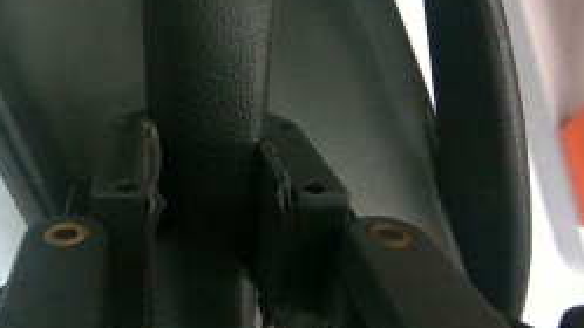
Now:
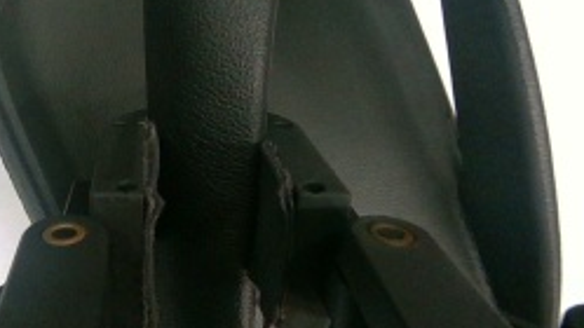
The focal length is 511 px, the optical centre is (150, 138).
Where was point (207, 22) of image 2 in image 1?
moved
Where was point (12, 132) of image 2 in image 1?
moved
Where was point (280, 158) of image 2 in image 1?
on the gripper
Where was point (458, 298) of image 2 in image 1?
on the gripper
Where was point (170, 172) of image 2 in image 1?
moved
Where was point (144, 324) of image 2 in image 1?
on the gripper
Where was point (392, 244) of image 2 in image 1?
on the gripper
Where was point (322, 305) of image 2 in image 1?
on the gripper
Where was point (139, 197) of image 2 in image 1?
on the gripper
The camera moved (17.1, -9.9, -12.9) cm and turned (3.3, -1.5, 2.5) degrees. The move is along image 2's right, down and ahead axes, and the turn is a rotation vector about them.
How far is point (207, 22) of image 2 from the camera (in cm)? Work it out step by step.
Same point in image 1: it moved, so can't triangulate
Estimated depth ≈ 9.1 cm
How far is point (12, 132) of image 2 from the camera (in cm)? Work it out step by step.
Same point in image 1: it moved, so can't triangulate
Estimated depth ≈ 12.5 cm
